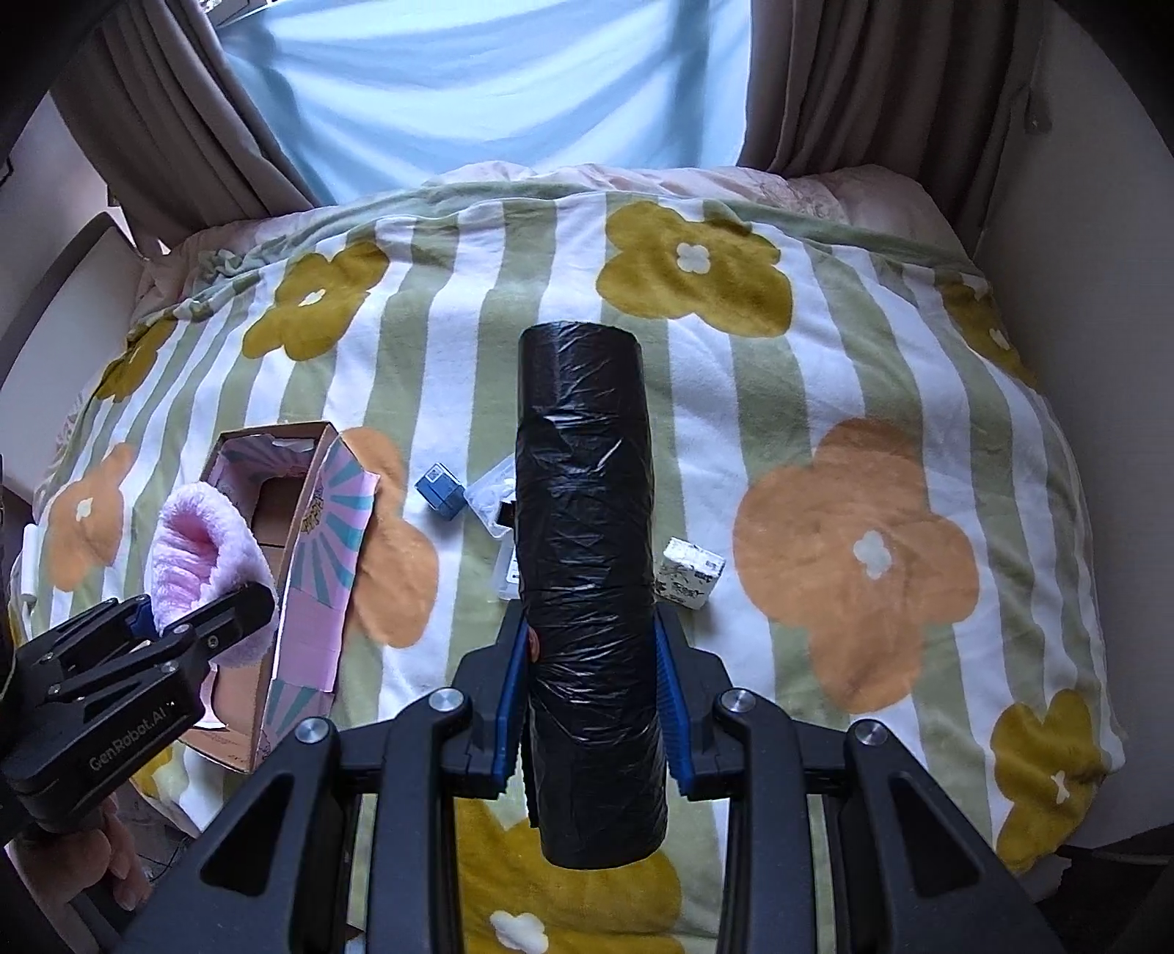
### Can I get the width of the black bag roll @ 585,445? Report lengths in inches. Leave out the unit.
1.3

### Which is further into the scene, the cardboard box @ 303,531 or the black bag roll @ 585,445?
cardboard box

